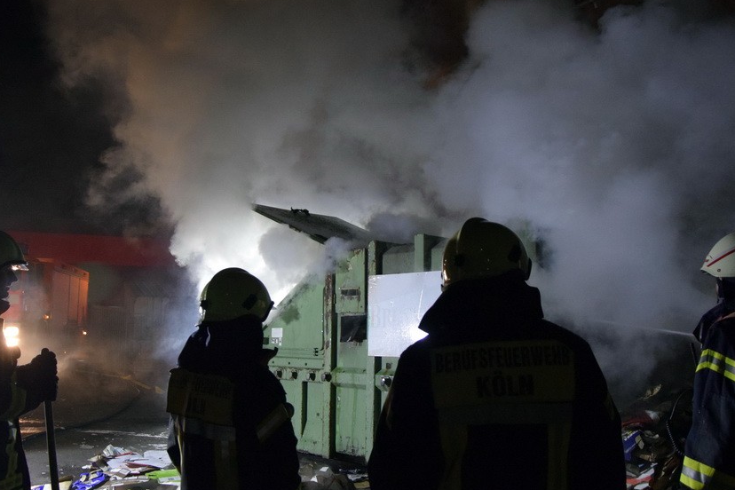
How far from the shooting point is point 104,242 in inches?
974

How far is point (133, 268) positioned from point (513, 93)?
23.1 metres

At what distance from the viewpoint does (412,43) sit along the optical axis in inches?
408

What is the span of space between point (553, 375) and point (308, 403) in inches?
182

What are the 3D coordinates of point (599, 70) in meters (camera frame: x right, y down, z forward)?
(2.37, -1.78, 5.78)

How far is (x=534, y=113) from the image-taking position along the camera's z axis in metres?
5.92

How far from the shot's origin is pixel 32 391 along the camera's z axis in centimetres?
293

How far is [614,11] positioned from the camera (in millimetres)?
6696

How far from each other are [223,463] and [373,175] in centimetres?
683

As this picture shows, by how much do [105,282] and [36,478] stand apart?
827 inches

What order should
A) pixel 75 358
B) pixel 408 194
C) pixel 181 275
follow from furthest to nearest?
pixel 181 275 > pixel 75 358 > pixel 408 194

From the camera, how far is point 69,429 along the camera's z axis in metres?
8.16

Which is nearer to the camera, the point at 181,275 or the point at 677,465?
the point at 677,465

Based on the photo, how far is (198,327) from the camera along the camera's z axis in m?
2.63

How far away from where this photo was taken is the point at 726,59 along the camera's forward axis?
17.9 ft

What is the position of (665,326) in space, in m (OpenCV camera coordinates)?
(2.78, 0.76, 5.31)

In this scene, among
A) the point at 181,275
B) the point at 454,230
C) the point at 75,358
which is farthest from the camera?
the point at 181,275

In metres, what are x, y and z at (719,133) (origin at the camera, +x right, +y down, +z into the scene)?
(3.38, -1.07, 5.45)

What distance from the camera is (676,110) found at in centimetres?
539

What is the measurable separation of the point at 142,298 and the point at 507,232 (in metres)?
25.8

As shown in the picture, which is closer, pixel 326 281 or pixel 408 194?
pixel 326 281

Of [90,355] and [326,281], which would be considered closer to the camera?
[326,281]

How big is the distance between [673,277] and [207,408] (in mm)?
4652
